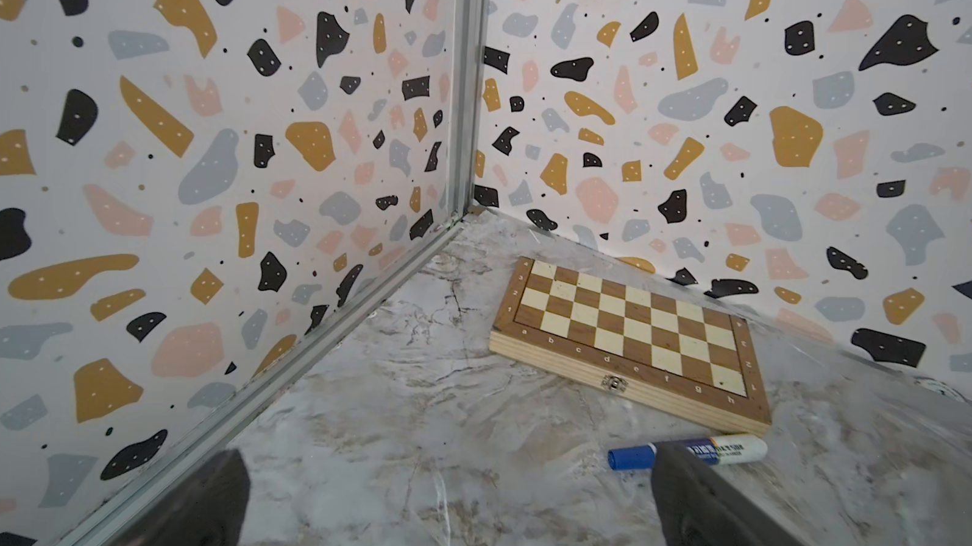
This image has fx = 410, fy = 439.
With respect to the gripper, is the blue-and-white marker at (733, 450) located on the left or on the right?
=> right
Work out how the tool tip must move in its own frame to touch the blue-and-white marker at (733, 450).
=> 222 mm right / 198 mm down / 154 mm forward
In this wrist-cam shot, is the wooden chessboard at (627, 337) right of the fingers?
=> yes
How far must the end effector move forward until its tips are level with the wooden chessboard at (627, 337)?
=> approximately 246 mm
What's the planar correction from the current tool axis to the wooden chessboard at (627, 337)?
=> 167 mm right / 168 mm down
